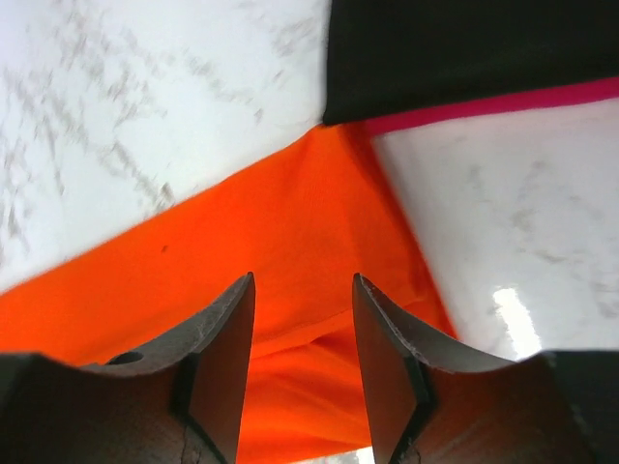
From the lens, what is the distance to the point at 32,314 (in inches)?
13.11

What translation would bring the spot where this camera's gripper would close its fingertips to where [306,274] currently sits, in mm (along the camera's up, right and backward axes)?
(-5, 1, -87)

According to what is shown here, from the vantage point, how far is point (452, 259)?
20.9cm

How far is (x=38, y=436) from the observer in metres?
0.04

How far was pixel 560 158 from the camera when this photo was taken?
19.2 centimetres

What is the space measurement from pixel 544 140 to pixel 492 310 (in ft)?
0.31

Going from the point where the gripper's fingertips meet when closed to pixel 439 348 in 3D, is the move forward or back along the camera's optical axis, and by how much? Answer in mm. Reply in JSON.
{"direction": "back", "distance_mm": 70}

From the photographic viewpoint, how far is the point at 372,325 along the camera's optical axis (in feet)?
0.34

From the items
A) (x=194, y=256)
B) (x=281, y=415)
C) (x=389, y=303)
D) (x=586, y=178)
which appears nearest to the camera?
(x=389, y=303)

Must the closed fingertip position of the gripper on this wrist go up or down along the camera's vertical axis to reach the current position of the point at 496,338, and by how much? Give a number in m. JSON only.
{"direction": "down", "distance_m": 0.035}

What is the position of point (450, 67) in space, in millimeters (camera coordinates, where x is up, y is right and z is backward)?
(73, 63, -165)

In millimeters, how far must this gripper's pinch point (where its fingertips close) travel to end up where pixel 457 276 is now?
103

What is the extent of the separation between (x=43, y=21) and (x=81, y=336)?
0.30 metres

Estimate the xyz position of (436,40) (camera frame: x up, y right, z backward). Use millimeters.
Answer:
(86, 58, -168)

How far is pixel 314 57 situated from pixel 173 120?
12.0cm

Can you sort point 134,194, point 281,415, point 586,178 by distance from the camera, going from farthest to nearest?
point 134,194
point 281,415
point 586,178

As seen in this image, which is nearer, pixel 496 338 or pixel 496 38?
pixel 496 38

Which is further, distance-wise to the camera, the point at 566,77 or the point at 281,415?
the point at 281,415

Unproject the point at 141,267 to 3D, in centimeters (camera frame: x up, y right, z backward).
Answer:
(-2.6, -12.7, -28.8)

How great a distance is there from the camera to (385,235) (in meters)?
0.22

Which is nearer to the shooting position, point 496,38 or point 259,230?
point 496,38

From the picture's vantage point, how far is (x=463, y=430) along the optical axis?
52mm

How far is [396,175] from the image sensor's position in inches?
8.82

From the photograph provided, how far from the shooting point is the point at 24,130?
1.188 ft

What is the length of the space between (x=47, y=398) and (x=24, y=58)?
46.0 centimetres

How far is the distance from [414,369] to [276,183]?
19.6cm

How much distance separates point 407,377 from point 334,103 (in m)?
0.14
